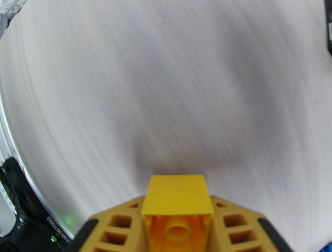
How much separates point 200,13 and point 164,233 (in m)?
0.128

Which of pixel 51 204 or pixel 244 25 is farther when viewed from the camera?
pixel 51 204

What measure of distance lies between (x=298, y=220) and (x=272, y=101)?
0.141 m

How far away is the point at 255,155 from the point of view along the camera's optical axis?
11.0 cm

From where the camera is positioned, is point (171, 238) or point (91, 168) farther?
point (91, 168)

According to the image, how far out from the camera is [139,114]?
0.107 m

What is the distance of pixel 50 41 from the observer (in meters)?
0.099

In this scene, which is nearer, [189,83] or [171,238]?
[171,238]

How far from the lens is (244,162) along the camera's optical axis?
0.111 meters

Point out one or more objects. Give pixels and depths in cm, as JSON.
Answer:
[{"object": "lego", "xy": [177, 191], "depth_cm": 8.1}]

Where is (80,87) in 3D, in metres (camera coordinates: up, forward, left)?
(0.023, 0.105, 0.065)

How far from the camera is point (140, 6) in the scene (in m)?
0.097

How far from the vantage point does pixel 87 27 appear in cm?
9.9

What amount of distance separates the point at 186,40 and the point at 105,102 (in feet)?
0.214

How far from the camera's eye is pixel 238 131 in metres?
0.108

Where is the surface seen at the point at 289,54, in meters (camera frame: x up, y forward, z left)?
(0.049, 0.099, -0.085)

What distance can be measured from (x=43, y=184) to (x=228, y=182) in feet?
0.541

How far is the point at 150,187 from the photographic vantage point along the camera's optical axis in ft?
0.279
